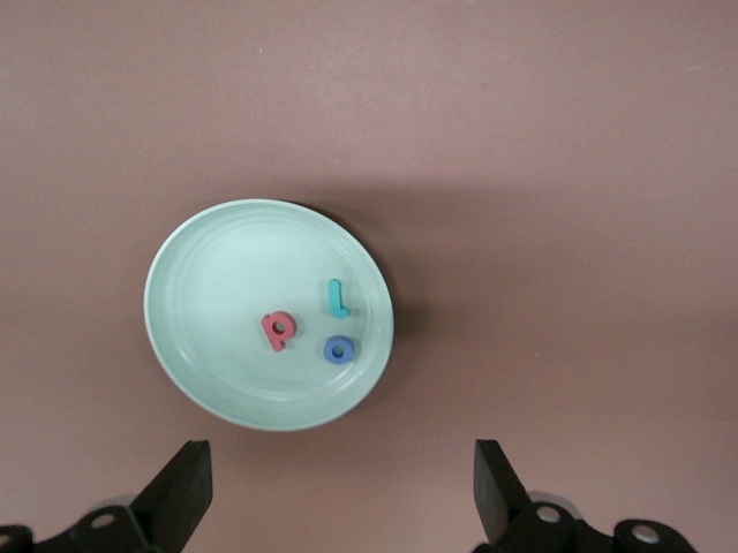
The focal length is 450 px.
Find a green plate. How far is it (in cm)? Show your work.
Position in the image: (247, 259)
Opposite edges: (145, 315), (392, 315)
Size in pixels = 392 - 145 = 247 px
True size ≈ 19.4 cm
Depth = focal length · true size / size in pixels = 450 · 19.4 / 247 = 35.3 cm
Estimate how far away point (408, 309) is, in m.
0.370
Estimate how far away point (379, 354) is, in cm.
36.0
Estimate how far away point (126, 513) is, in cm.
10.7
